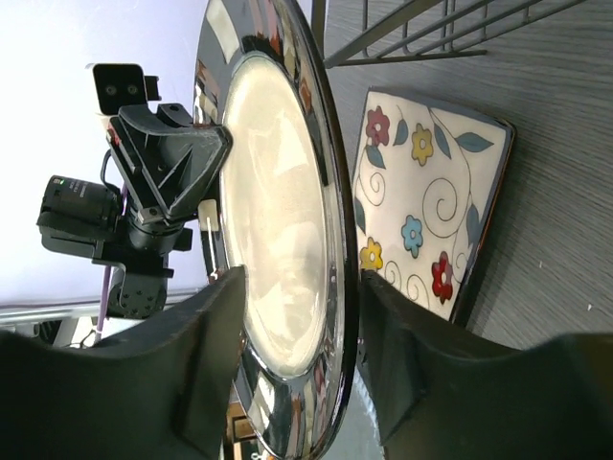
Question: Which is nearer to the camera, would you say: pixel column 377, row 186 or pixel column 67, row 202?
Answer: pixel column 67, row 202

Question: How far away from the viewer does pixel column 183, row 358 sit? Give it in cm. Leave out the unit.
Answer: 7.2

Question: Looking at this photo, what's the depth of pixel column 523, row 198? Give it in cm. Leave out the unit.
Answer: 23.2

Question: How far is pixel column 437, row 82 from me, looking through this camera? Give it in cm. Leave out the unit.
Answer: 30.9

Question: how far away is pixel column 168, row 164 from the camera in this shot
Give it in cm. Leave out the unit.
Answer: 28.3

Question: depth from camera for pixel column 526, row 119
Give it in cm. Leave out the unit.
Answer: 22.8

